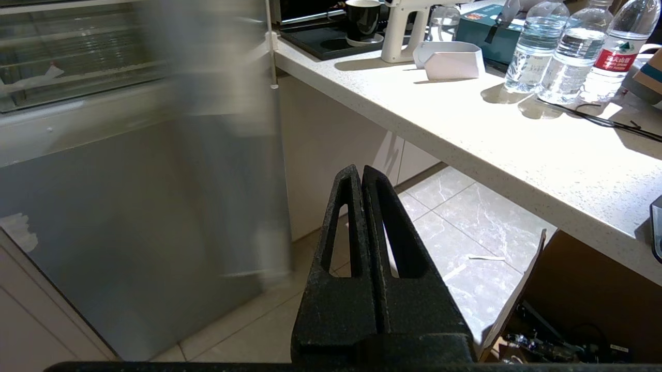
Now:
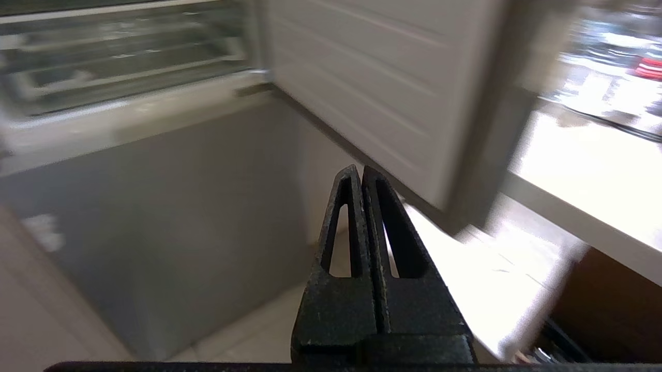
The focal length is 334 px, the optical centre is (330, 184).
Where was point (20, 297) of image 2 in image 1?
out of view
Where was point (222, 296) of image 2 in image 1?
[206, 293]
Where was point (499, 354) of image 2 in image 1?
[481, 341]
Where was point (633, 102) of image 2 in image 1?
[597, 93]
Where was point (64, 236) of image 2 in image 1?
[38, 235]
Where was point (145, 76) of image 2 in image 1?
[122, 72]
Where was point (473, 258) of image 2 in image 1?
[455, 249]
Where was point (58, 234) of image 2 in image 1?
[33, 233]
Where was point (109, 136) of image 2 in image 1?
[86, 133]
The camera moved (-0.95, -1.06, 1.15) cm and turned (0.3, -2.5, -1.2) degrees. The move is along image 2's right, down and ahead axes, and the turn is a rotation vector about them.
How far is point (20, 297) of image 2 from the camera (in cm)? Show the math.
In image 1: out of view, so can't triangulate
Depth: about 76.6 cm
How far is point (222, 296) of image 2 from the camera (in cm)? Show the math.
In image 1: (206, 293)
Lens distortion: small
With the camera's turn undone = (206, 293) rotated by (-0.3, 2.5, 1.2) degrees = (220, 291)
Shift in y = 291 - 296 = -5 px, too small to triangulate
Depth: about 103.0 cm
